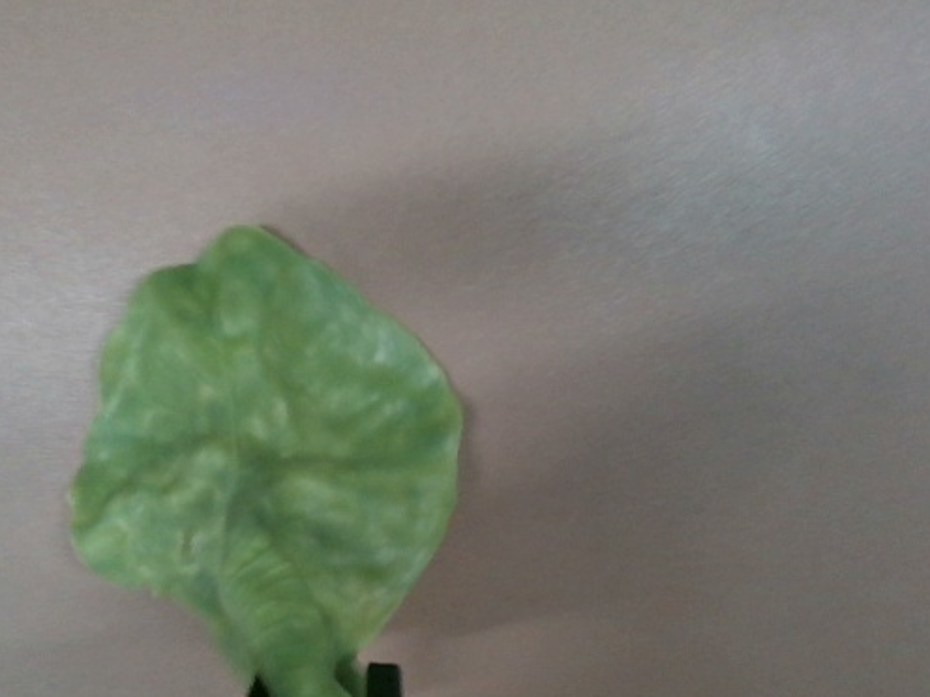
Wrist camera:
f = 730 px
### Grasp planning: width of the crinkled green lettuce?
3.6 inches.

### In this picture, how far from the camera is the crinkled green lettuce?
6.3 inches.

